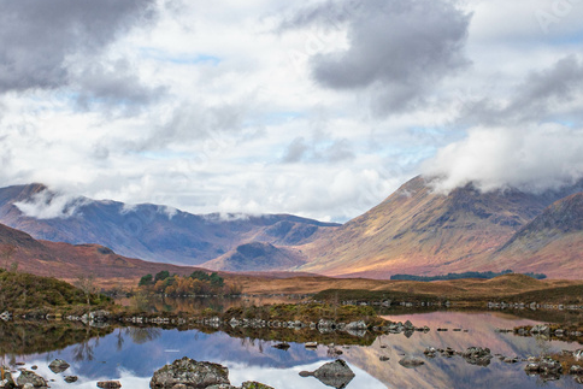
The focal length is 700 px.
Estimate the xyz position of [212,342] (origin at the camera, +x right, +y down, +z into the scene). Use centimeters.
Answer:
(-877, 1646, 7732)

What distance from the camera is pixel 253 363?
5864cm

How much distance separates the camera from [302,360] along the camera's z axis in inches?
2412

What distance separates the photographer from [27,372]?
4739cm

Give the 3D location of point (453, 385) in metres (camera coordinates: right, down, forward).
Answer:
(10.56, 12.56, 46.07)

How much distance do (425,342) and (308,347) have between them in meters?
13.0

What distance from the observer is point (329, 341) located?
260 ft

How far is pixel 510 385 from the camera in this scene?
152 feet

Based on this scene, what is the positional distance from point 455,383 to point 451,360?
12.7m

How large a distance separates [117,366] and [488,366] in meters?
29.8

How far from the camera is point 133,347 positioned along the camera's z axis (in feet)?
237

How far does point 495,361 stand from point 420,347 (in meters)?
12.6

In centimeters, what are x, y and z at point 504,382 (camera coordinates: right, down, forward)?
(1434, 1274, 4772)

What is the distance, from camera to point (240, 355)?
6385cm

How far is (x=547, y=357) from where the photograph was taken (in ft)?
191

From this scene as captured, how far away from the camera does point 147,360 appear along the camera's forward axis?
61188 mm
